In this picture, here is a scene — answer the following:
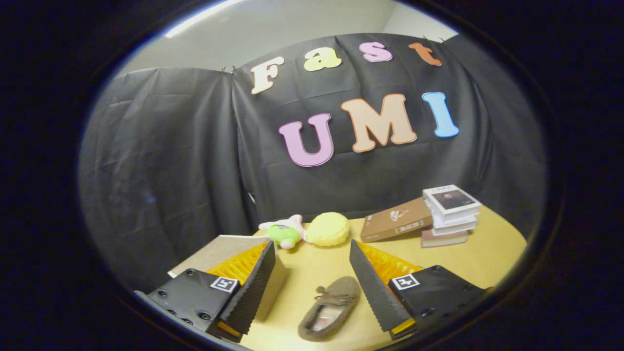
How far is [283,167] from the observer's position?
986 millimetres

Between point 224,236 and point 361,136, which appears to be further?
point 361,136

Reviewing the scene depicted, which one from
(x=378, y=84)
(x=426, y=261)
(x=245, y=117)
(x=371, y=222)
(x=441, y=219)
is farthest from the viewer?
(x=245, y=117)

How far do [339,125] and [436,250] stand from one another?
2.668 feet

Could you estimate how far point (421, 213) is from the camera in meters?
0.443

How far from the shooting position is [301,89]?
2.794ft

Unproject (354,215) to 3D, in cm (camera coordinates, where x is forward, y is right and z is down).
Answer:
(91.3, 22.5, 23.1)

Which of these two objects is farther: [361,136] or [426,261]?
[361,136]

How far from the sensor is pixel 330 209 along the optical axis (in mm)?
945

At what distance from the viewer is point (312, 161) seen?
3.022 ft

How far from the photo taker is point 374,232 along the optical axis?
0.505 metres

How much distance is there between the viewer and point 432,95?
0.605 meters

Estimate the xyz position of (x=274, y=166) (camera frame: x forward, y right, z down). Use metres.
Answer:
(1.003, -0.268, -0.110)

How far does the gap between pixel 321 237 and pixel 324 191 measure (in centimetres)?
44.0

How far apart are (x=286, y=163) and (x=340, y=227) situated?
1.984 feet

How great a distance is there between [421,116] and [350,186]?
0.628m

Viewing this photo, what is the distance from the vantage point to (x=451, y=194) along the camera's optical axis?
48.4 centimetres
